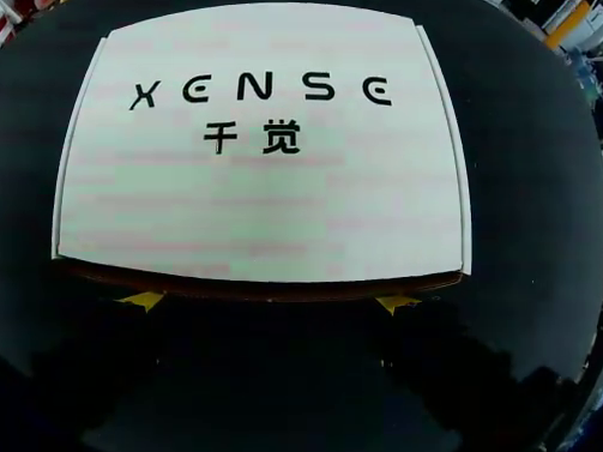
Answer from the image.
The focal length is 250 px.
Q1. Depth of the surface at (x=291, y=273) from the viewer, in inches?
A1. Approx. 3.2 in

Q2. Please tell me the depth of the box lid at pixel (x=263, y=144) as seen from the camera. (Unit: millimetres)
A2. Approx. 83 mm

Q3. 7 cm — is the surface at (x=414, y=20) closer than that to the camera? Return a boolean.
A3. False

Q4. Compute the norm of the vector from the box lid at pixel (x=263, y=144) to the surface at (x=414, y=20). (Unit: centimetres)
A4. Approx. 19.2 cm

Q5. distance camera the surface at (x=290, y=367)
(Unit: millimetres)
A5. Approx. 125 mm

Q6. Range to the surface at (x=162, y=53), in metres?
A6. Approx. 0.082 m

